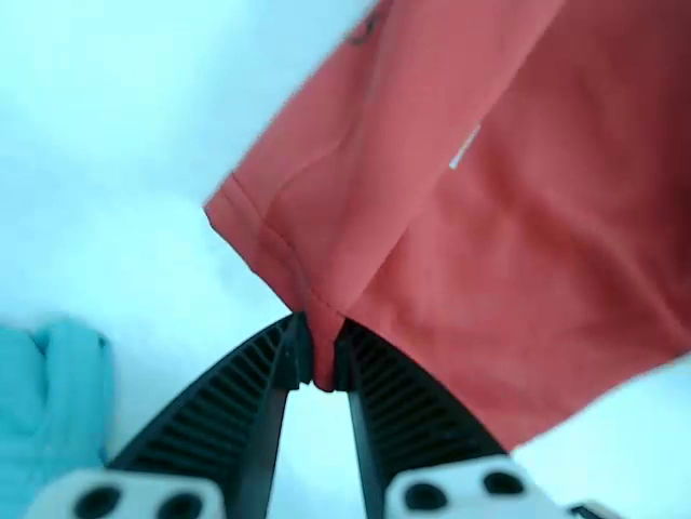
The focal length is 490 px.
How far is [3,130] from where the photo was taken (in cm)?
19.3

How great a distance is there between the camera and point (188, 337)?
0.227m

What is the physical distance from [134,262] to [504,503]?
0.186m

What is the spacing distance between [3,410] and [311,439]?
135 mm

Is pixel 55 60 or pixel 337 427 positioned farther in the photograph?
pixel 337 427

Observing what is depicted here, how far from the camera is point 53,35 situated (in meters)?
0.180

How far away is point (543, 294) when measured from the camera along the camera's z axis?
0.214 m

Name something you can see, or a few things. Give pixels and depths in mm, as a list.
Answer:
- teal shirt (54,400): 201 mm
- red shirt (486,216): 202 mm

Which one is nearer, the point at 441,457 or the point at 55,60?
the point at 441,457

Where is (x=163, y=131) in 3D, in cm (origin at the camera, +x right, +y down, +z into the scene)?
(-7.1, -5.0, 19.3)

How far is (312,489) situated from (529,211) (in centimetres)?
18.1

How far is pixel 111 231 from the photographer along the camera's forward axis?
0.208 meters

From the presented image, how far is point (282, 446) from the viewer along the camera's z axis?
25.1 cm

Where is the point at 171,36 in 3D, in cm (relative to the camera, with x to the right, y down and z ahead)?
(-6.4, -8.2, 18.0)

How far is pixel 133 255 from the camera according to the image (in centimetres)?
21.2

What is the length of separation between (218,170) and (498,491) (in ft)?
0.523

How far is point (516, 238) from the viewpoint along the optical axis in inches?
8.08

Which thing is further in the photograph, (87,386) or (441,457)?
(87,386)
